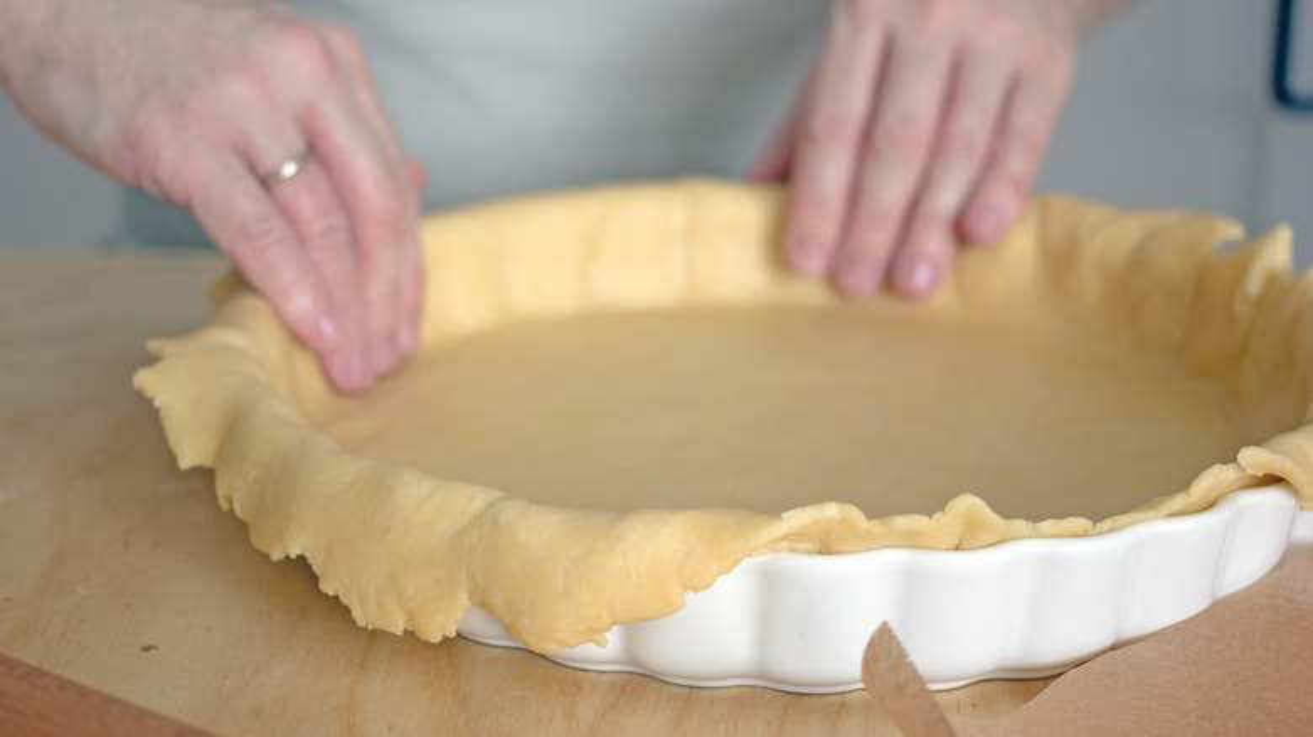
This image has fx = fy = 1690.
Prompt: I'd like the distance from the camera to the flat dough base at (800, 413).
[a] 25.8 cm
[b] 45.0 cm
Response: b

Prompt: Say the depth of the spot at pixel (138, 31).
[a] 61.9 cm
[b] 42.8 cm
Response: b

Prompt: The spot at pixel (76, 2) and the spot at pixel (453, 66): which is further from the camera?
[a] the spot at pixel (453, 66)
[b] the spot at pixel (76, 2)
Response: a

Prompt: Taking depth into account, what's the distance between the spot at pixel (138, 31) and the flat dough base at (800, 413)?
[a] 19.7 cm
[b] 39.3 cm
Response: a

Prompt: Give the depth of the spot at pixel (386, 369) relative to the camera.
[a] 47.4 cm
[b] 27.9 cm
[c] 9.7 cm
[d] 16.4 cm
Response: a

